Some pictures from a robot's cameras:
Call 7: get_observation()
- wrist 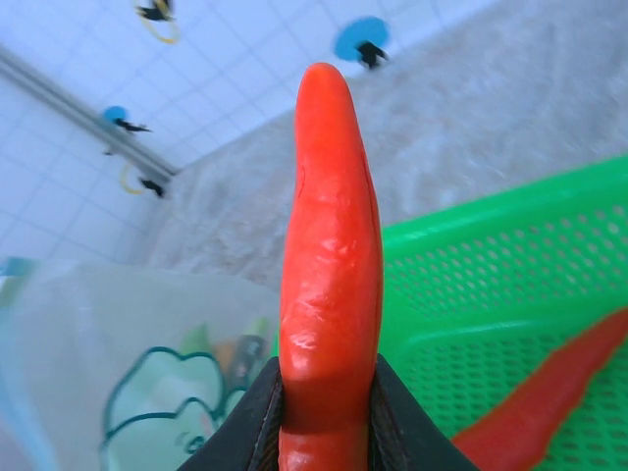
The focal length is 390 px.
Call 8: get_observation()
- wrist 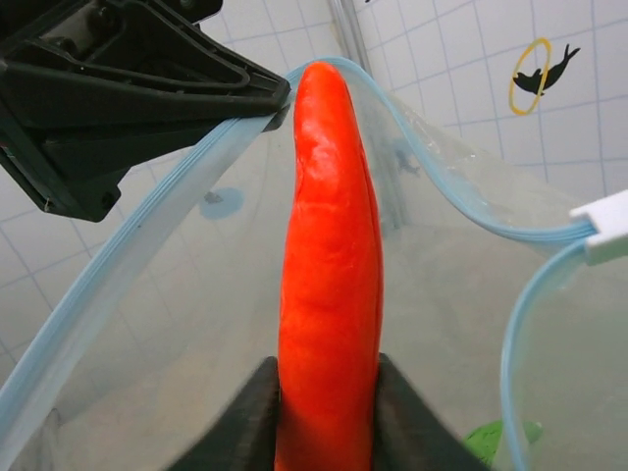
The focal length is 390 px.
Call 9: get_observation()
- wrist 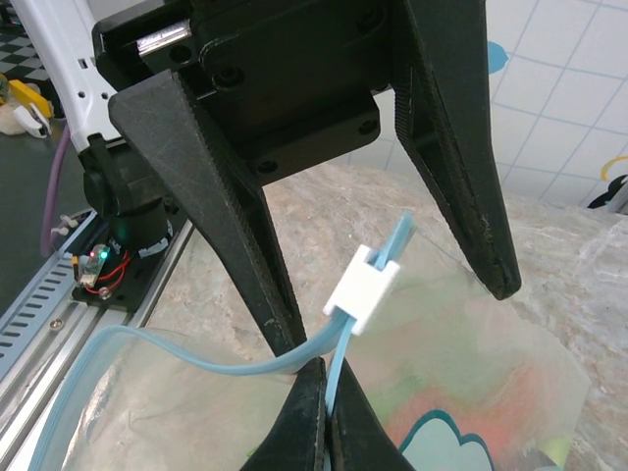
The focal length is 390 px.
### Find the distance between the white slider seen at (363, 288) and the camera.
Around 88 mm

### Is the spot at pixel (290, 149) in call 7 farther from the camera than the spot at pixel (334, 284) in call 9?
Yes

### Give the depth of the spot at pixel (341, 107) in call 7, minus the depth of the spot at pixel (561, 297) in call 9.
-423 mm

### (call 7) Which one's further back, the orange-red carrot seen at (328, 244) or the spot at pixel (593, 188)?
The spot at pixel (593, 188)

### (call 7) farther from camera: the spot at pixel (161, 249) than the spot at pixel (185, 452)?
Yes

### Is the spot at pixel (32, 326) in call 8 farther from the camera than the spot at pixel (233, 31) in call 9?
Yes

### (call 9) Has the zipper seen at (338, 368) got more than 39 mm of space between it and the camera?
Yes

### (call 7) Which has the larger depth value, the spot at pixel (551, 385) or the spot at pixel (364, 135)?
The spot at pixel (364, 135)

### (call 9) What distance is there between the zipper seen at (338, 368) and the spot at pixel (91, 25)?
Around 396 mm

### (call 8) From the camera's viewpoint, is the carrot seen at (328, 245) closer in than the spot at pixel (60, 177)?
Yes

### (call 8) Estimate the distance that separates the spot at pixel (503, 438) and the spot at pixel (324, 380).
Around 304 mm

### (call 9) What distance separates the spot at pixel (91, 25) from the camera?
Around 340 mm

